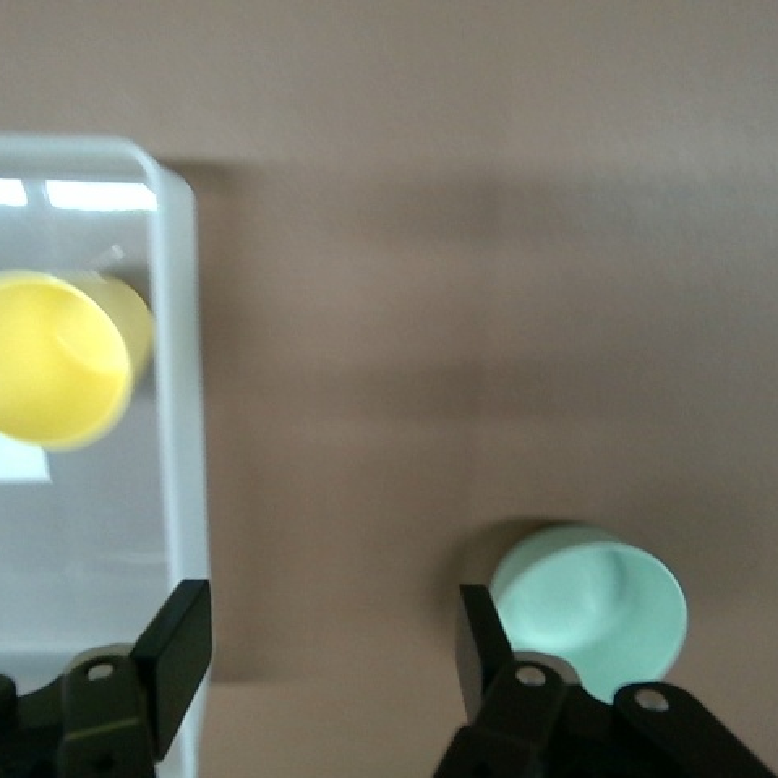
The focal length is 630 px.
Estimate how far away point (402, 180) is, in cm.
33.3
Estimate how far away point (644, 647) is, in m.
0.394
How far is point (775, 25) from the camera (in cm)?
31.9
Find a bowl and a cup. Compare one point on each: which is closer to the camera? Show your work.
Bowl: at (592, 605), depth: about 41.6 cm
Cup: at (41, 357), depth: about 31.4 cm
Compare the depths: 31.4 < 41.6
Answer: cup
